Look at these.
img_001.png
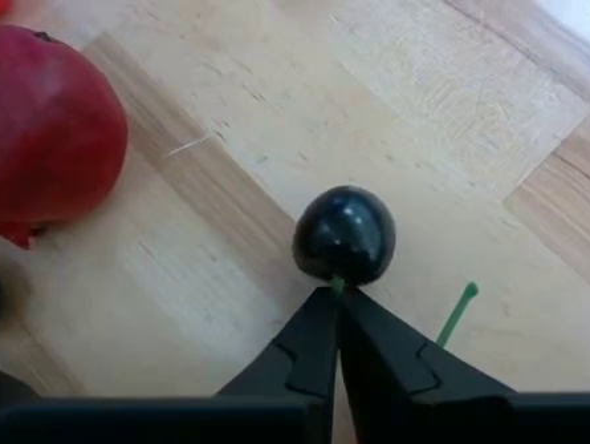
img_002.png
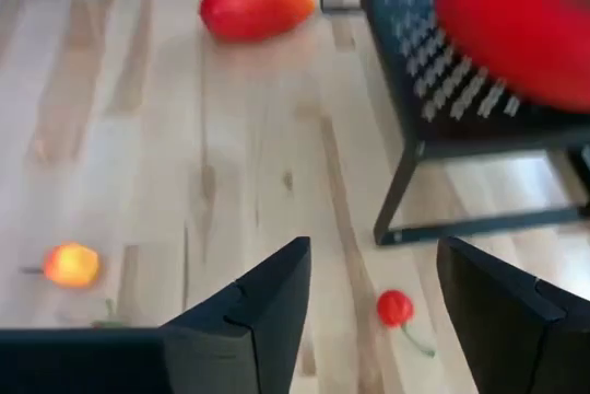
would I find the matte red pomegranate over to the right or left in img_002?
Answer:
Right.
